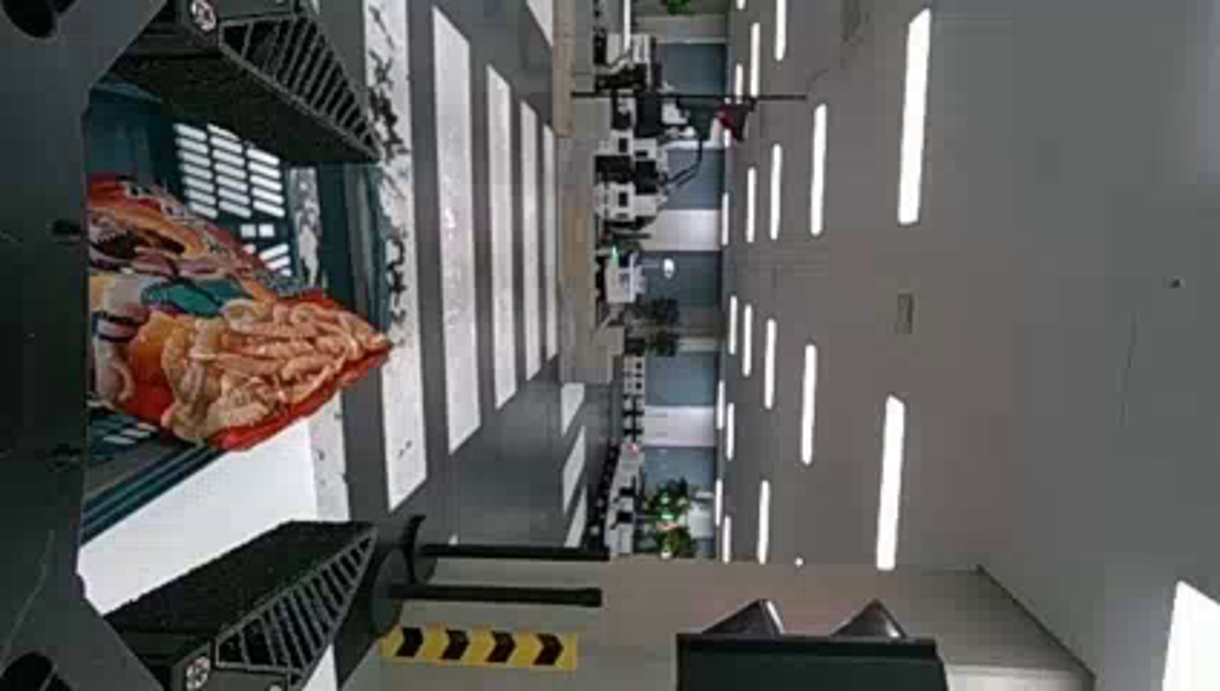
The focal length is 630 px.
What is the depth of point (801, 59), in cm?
699.2
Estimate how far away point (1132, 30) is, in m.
2.133
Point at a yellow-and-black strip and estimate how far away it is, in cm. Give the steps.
Location: (484, 649)
Edge pixels: (381, 642), (576, 654)
Size in the image = sqrt((576 - 381)^2 + (654 - 642)^2) = 195 px
Real size ≈ 78.7 cm
Distance from the camera = focal length * real size / size in the image = 630 * 78.7 / 195 = 254.3 cm
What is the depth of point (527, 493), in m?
5.257
